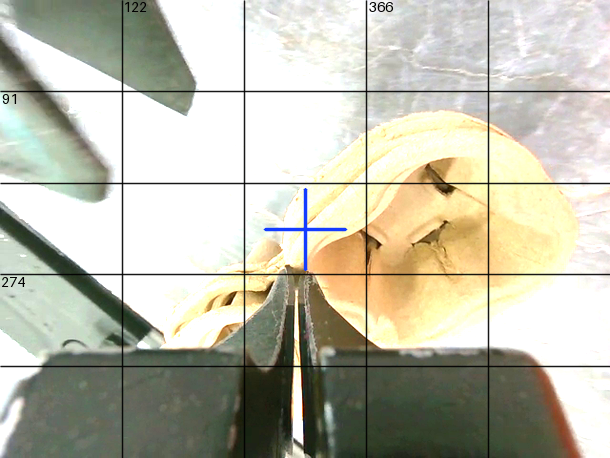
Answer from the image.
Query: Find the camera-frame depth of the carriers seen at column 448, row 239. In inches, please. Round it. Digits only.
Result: 7
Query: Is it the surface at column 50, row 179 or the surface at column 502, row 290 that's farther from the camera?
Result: surface at column 502, row 290
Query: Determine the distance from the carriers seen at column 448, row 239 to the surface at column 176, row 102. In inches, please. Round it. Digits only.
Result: 5
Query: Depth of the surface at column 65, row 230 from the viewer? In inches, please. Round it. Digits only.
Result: 12
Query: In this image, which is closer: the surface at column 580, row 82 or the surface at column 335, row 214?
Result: surface at column 335, row 214
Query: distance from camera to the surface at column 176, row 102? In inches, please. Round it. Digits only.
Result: 5
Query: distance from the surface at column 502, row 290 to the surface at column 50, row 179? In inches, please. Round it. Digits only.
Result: 7
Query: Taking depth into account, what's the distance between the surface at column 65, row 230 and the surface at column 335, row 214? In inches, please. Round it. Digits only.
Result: 11
